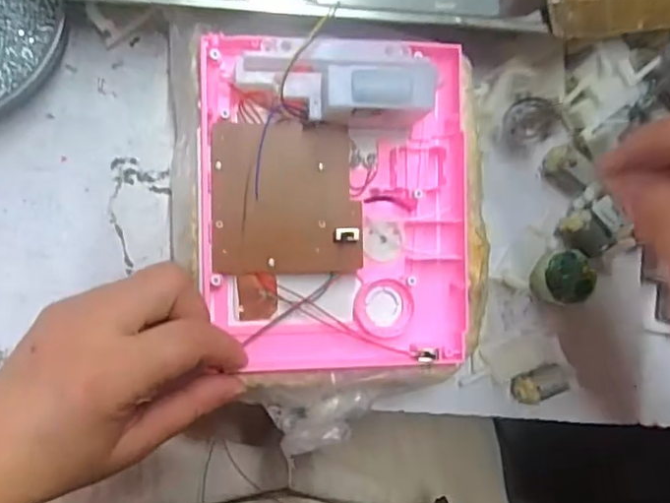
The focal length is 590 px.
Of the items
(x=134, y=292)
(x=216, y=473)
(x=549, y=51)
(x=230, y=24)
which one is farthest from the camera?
(x=216, y=473)

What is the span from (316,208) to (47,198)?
0.476 ft

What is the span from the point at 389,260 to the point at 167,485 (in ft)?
0.722

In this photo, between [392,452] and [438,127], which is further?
[392,452]

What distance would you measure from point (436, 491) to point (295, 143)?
0.887ft

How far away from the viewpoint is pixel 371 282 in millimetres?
311

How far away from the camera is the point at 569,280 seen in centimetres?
34.5

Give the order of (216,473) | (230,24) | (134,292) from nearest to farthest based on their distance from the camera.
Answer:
(134,292), (230,24), (216,473)

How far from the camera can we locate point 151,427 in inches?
10.42

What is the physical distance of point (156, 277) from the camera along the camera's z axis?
25.6cm

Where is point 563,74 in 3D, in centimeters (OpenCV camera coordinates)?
(13.0, -10.1, 34.4)

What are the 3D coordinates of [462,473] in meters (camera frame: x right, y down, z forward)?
(0.094, 0.163, 0.437)

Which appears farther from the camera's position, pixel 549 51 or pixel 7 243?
pixel 549 51

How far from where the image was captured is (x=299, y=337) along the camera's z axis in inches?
11.83

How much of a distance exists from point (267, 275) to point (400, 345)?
7.8cm

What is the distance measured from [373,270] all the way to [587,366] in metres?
0.155

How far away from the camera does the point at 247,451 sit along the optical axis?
1.297 ft

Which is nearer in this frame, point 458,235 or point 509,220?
point 458,235

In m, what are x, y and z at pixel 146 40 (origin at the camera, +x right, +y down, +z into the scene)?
(-0.103, -0.115, 0.320)

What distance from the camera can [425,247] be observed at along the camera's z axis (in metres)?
0.312

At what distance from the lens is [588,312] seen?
1.189 feet

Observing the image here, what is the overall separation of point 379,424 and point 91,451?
0.238 m

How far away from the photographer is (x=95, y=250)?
1.031ft
